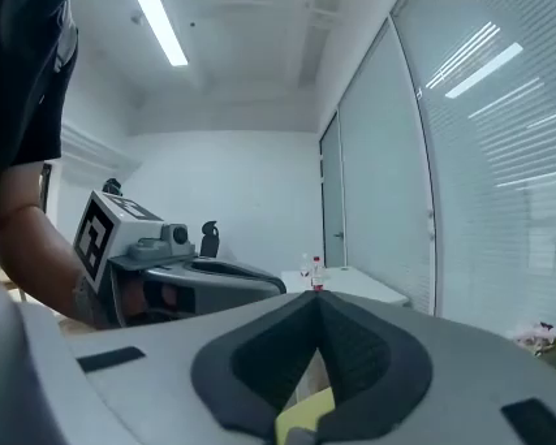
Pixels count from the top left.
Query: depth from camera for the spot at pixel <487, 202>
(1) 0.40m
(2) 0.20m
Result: (1) 0.40m
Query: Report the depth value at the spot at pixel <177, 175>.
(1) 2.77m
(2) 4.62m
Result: (1) 2.77m
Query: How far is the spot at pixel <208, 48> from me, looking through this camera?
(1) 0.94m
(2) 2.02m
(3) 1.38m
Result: (2) 2.02m
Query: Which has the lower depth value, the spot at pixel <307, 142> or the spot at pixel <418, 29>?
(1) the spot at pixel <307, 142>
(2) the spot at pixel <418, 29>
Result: (2) the spot at pixel <418, 29>
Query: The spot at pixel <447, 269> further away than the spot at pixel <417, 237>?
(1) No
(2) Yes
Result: (1) No
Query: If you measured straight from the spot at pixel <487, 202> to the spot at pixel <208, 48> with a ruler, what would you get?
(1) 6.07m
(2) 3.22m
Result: (2) 3.22m
